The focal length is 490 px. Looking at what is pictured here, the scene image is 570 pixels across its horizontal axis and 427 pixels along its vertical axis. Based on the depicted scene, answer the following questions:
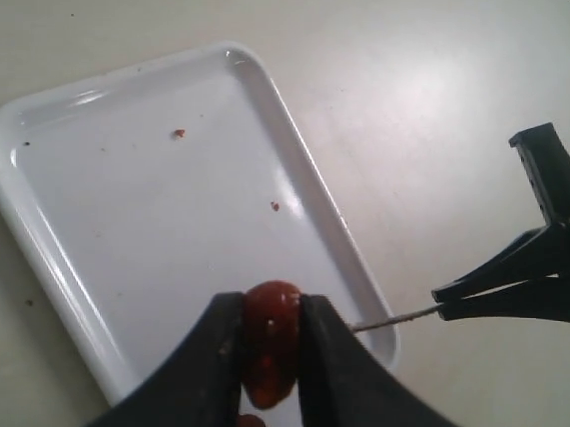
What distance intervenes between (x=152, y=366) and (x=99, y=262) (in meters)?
0.06

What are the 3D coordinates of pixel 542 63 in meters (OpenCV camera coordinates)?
(0.336, -0.197, 0.655)

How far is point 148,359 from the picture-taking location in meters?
0.26

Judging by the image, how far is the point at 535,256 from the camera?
25.4 centimetres

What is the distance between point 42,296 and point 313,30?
28.1 cm

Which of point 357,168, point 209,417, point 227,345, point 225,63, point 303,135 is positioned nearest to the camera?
point 209,417

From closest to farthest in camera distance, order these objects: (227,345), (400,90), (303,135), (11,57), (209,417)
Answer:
(209,417) < (227,345) < (11,57) < (303,135) < (400,90)

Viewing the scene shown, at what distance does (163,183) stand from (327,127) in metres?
0.15

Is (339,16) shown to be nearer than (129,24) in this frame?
No

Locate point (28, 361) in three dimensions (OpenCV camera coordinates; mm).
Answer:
(-117, 68, 226)

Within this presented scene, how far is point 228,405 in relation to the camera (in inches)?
3.63

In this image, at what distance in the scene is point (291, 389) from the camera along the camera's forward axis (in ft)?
0.36

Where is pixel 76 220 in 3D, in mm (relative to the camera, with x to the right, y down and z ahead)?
(-107, 4, 251)

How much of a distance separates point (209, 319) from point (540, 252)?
209mm

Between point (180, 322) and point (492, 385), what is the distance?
301 millimetres

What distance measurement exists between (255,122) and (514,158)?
34.8 centimetres

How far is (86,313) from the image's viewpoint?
0.24m

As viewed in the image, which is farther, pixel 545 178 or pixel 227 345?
pixel 545 178

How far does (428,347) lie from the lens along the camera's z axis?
400mm

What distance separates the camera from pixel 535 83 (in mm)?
629

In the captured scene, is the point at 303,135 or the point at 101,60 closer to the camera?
the point at 101,60

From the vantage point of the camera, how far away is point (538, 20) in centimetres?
67.7

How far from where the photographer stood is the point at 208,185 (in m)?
0.30
